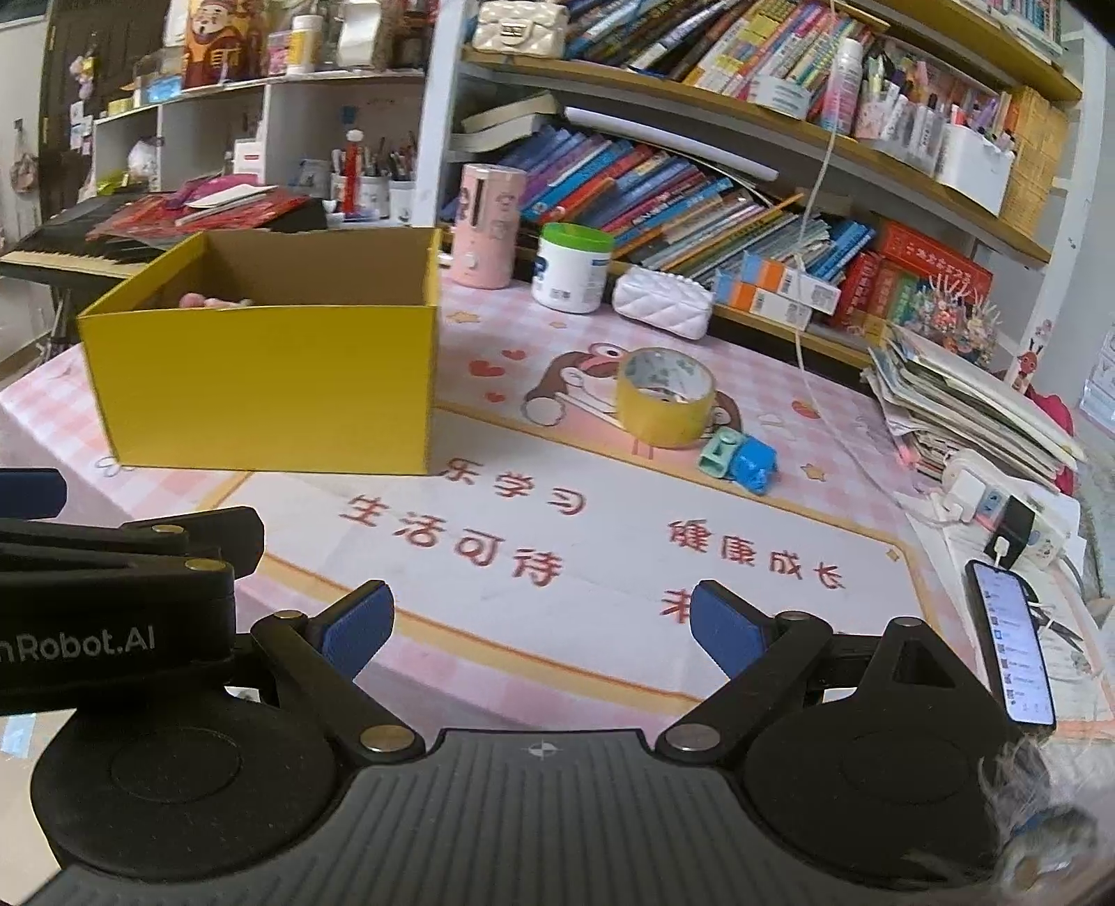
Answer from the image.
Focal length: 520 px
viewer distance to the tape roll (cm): 41.0
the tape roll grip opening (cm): 8.3
